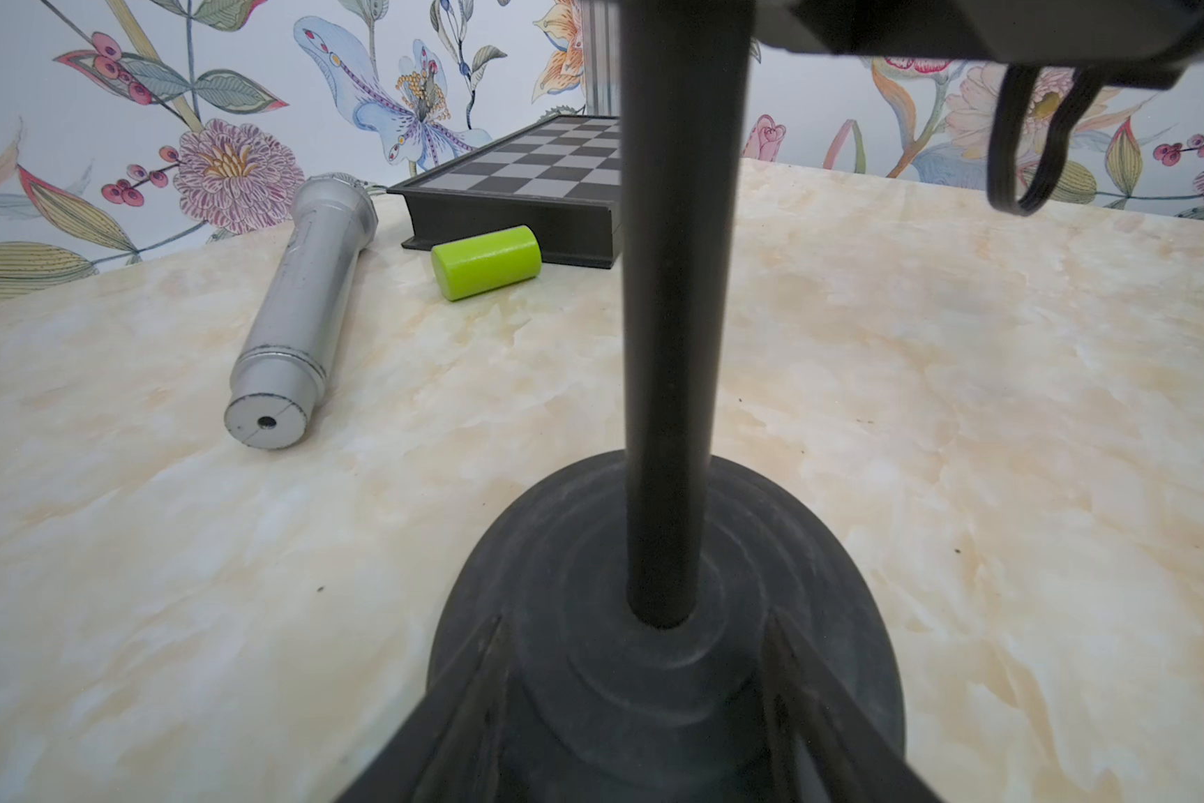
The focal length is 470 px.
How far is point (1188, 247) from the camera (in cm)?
33.9
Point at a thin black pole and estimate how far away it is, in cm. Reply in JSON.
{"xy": [679, 98], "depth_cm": 4.7}
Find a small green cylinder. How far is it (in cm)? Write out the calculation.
Pixel: (479, 264)
Edge pixels: (435, 276), (539, 247)
Size in pixels = √((539 - 435)² + (276 - 247)²) = 108 px
Actual size ≈ 6.1 cm
Distance from the camera = focal length · actual size / size in pixels = 470 · 6.1 / 108 = 26.5 cm
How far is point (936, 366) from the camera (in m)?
0.226
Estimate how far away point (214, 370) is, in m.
0.223
